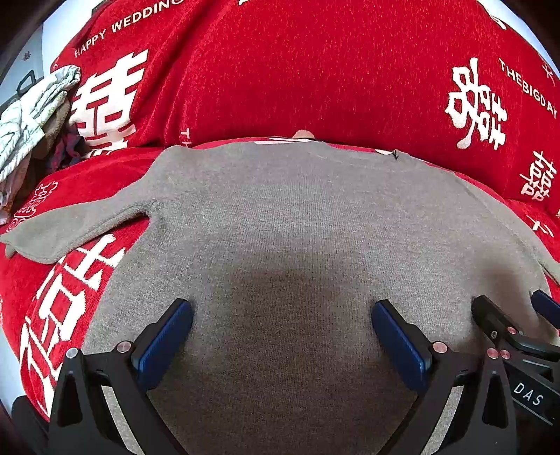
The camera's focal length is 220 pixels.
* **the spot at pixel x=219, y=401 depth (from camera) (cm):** 7
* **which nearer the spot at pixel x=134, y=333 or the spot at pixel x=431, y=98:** spot at pixel x=134, y=333
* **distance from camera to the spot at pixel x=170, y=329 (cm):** 8
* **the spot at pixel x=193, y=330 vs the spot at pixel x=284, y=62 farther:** spot at pixel x=284, y=62
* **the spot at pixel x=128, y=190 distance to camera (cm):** 23
